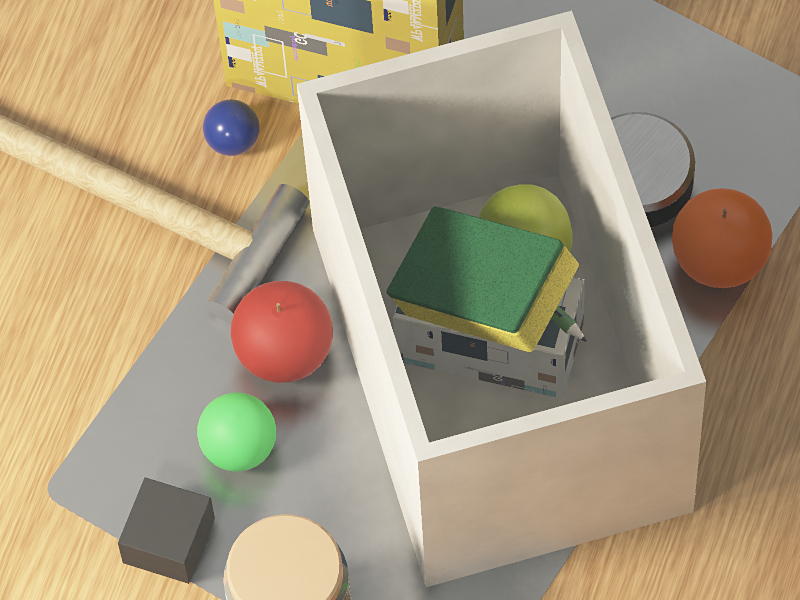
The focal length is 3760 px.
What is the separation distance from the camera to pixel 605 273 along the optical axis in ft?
8.955

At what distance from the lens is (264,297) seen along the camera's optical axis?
106.78 inches

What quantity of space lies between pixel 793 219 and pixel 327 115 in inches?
15.20

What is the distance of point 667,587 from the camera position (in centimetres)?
267.5

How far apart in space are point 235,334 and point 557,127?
0.922 ft

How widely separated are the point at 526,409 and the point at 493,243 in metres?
0.188

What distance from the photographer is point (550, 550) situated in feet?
8.810

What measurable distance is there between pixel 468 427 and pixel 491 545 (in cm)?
11.8

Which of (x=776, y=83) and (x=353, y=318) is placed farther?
(x=776, y=83)

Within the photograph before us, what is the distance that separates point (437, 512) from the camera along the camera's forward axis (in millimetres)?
2567

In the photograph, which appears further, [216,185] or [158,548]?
[216,185]

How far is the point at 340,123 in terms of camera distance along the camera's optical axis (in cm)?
265.7

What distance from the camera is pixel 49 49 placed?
2888mm

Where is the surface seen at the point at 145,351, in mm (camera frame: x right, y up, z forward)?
(-187, -38, 2770)

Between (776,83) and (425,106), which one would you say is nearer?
(425,106)

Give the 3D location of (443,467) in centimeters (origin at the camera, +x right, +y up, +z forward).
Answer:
(2.9, -11.1, 250.3)

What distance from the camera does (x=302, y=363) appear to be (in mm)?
2710
